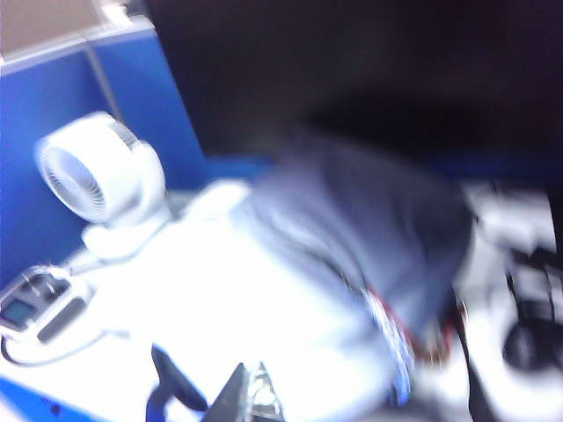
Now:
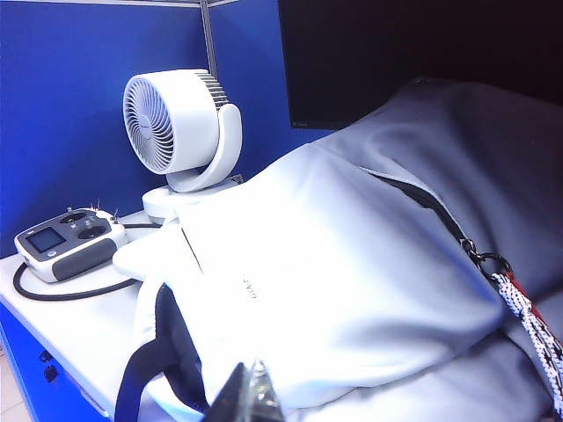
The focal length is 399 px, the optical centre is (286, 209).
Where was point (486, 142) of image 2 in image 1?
[348, 199]
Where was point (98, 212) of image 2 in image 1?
[51, 271]
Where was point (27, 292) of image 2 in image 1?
[23, 363]
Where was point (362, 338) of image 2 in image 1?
[299, 351]
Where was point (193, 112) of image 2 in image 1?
[115, 165]
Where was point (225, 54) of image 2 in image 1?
[120, 86]
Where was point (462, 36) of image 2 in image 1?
[321, 94]
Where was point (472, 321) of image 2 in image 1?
[357, 325]
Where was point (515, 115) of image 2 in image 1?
[363, 171]
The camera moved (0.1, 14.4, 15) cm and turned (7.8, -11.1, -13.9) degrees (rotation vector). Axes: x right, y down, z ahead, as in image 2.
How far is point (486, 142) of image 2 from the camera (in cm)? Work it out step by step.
In image 1: (348, 199)
Lens distortion: small
Without the rotation = (348, 199) rotated by (-7.8, 11.1, 13.9) degrees = (425, 280)
Disparity in y = 280 − 142 = 138 px
Pixels from centre = 280 − 209 = 71 px
Depth = (focal length × move down − pixels from centre × move ahead) ÷ disparity = (399 × 14.4 − 71 × 15) ÷ 138 = (5745.6 − 1065) ÷ 138 = 4680.6 ÷ 138 = 33.9 cm
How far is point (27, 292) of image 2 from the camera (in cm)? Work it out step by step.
In image 1: (23, 363)
Lens distortion: small
Without the rotation = (23, 363) rotated by (-7.8, 11.1, 13.9) degrees = (80, 351)
Disparity in y = 351 − 292 = 59 px
Pixels from centre = 351 − 209 = 142 px
Depth = (focal length × move down − pixels from centre × move ahead) ÷ disparity = (399 × 14.4 − 142 × 15) ÷ 59 = (5745.6 − 2130) ÷ 59 = 3615.6 ÷ 59 = 61.3 cm
